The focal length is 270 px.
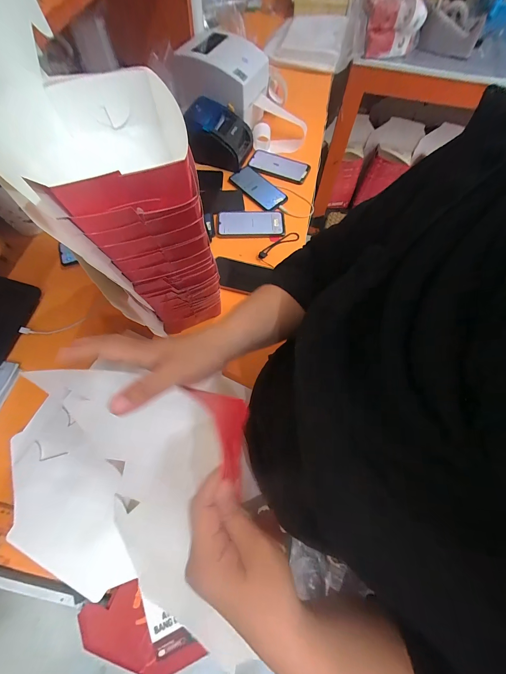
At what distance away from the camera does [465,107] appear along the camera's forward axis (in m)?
1.08

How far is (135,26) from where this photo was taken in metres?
0.65

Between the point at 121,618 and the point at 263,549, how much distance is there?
0.34 metres

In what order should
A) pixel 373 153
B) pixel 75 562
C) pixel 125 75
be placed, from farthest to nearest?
pixel 373 153
pixel 75 562
pixel 125 75

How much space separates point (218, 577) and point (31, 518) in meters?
0.38

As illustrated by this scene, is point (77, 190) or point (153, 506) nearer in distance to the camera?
point (77, 190)

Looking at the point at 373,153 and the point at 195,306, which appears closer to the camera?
the point at 195,306

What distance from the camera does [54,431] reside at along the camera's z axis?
0.45m

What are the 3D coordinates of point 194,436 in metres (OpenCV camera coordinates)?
(-0.067, 0.116, 0.311)

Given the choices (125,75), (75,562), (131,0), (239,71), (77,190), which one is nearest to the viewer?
(77,190)

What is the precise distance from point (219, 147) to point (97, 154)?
438mm

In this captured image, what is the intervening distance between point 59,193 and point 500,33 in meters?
1.57

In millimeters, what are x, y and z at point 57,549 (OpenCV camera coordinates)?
(-277, 302, 379)

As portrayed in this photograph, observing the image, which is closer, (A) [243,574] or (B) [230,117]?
(A) [243,574]

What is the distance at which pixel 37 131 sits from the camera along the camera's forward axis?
12.90 inches

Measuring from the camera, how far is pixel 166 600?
0.35 metres

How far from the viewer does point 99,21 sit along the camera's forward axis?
63.6cm

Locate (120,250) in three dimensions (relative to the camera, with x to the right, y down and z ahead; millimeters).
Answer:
(-149, -99, 307)

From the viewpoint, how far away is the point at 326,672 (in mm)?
188

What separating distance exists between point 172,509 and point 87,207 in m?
0.35

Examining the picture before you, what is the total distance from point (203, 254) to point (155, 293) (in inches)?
3.65

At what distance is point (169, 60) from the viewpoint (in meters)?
0.72

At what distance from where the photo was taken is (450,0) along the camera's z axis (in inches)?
34.81
